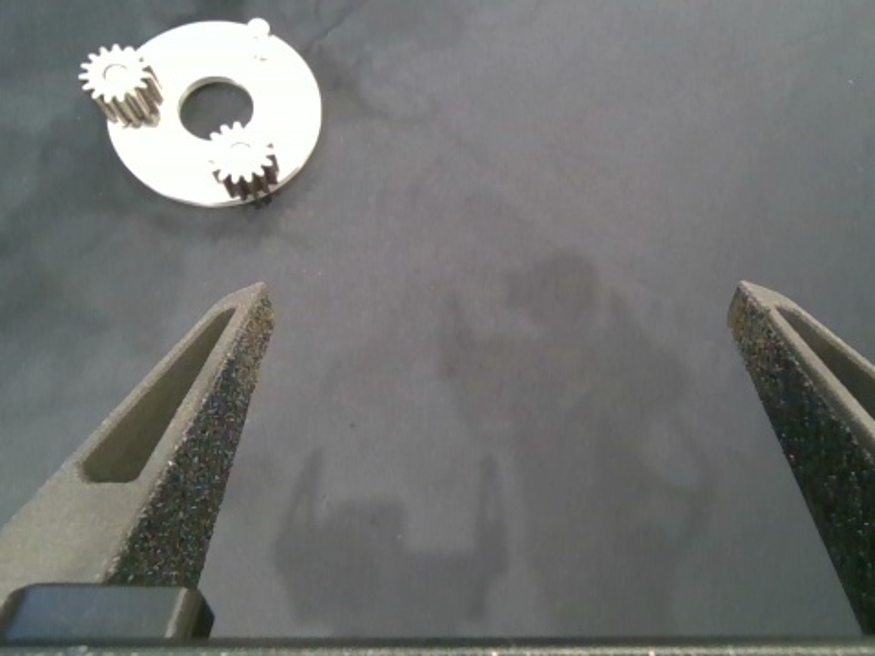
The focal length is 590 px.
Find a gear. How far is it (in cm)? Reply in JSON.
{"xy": [123, 88], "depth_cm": 36.6}
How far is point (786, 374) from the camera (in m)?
0.105
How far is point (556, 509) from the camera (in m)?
0.363
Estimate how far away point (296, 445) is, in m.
0.356
